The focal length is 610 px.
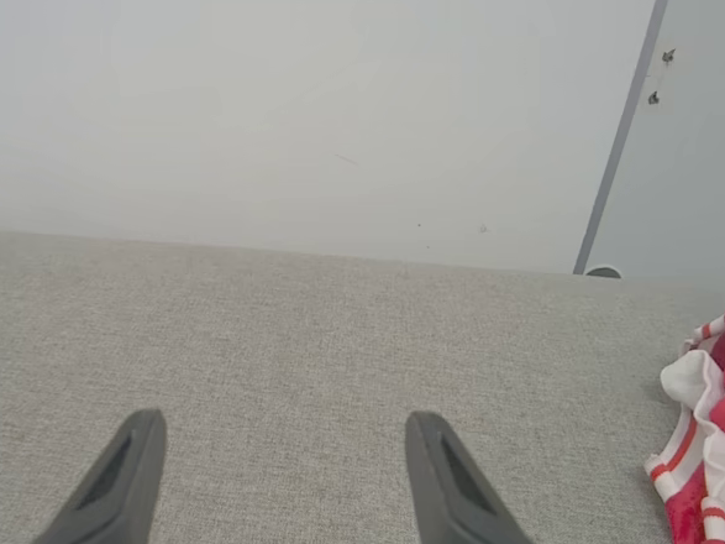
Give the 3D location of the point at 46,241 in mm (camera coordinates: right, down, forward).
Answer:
(-242, -24, 445)

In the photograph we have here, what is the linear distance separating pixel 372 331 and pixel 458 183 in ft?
1.086

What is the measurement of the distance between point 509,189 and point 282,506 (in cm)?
48.2

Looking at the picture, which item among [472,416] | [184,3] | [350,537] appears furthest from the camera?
[184,3]

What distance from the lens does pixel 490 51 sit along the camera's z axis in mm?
586

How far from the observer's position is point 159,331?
32.8 centimetres

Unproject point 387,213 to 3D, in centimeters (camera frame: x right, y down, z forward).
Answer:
(2.5, -6.1, 66.0)

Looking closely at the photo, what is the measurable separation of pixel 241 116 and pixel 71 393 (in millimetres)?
401

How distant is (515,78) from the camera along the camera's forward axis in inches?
23.54

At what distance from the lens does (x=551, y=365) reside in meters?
0.342

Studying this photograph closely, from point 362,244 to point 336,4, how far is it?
9.32 inches

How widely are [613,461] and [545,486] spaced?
1.56 inches

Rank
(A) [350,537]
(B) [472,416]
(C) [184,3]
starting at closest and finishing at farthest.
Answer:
(A) [350,537], (B) [472,416], (C) [184,3]

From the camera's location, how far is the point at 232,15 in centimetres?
57.2

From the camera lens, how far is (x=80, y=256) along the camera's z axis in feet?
1.363

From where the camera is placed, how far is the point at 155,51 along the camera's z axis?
23.09 inches

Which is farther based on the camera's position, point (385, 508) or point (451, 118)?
point (451, 118)

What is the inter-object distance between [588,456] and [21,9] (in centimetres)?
61.7

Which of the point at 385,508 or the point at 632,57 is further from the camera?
the point at 632,57

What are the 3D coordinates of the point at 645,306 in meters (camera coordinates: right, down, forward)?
(0.184, 0.023, 0.427)

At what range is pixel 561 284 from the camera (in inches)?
17.36

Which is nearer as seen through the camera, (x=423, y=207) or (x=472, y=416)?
(x=472, y=416)

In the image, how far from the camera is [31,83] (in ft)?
1.965
